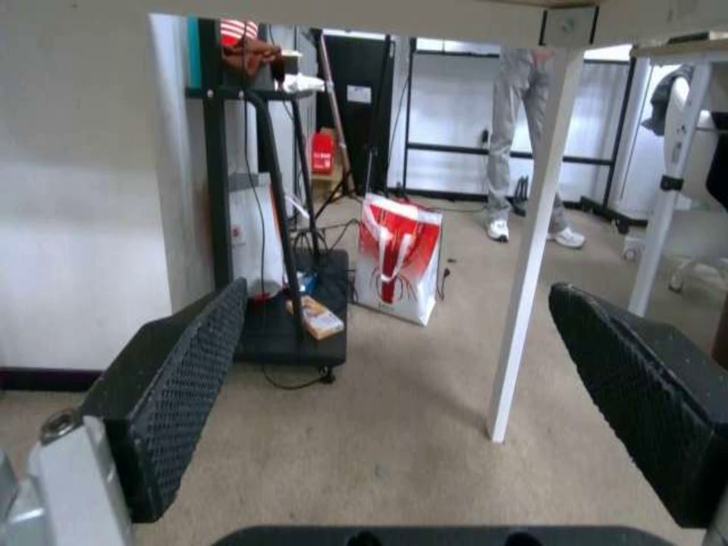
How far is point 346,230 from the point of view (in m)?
2.098

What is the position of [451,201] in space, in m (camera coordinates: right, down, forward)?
(0.688, -0.428, 2.921)

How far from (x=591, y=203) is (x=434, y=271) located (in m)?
2.222

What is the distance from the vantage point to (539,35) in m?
0.637

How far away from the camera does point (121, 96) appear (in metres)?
0.747

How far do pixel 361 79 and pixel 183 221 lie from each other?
6.489ft

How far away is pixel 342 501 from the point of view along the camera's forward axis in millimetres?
747

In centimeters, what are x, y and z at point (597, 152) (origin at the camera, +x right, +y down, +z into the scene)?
(182.4, -71.3, 285.8)

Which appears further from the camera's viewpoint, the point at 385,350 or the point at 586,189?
the point at 586,189

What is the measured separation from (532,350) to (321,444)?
788mm

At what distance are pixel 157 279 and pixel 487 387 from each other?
2.979 ft

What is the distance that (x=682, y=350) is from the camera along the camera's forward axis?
8.3 centimetres

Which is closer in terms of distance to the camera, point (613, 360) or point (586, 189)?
point (613, 360)

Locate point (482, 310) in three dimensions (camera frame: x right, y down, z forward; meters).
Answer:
(0.470, 0.111, 1.469)

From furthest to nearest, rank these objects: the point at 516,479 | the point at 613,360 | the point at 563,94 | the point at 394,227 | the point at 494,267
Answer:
1. the point at 494,267
2. the point at 394,227
3. the point at 516,479
4. the point at 563,94
5. the point at 613,360

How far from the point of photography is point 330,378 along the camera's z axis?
1.044m

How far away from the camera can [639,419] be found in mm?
84

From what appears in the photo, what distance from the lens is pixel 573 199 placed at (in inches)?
117.72

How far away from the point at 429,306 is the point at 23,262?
1.166 meters

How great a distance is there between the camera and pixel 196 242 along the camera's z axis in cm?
100.4

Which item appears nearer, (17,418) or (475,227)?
(17,418)

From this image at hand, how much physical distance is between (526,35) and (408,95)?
1.913 meters

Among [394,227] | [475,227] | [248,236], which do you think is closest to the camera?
[248,236]
